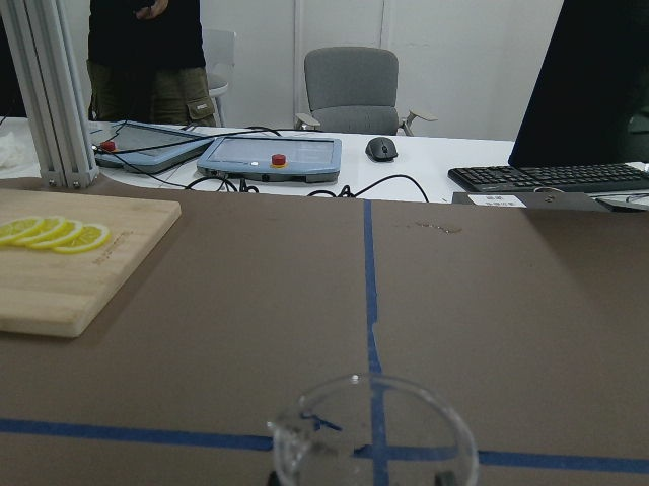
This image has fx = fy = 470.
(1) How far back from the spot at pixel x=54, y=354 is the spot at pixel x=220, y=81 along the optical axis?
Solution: 1772 millimetres
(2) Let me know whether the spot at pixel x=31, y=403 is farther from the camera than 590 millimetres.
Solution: no
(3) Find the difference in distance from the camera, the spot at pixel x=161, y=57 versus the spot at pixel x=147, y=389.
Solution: 1143 millimetres
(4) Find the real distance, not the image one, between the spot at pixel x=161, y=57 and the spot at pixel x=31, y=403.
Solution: 1385 millimetres
